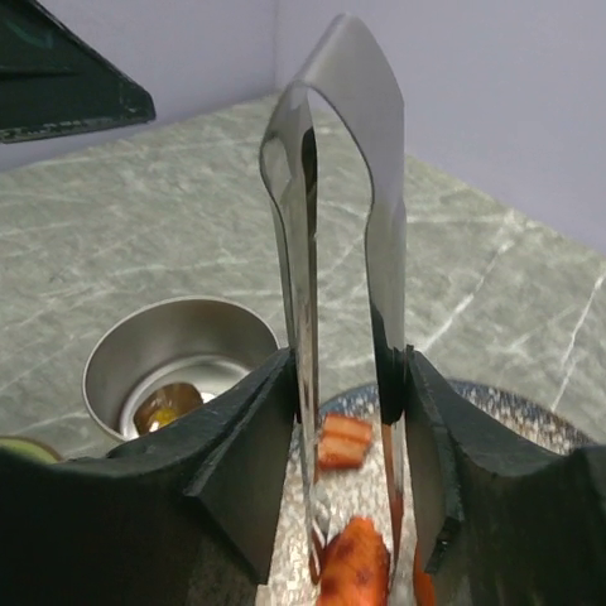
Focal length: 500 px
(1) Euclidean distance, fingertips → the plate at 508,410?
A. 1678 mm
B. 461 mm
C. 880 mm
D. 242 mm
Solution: D
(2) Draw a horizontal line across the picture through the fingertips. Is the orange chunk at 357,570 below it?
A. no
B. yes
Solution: B
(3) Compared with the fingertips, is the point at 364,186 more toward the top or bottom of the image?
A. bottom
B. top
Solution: B
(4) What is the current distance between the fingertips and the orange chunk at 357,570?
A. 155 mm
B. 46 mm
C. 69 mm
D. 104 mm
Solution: A
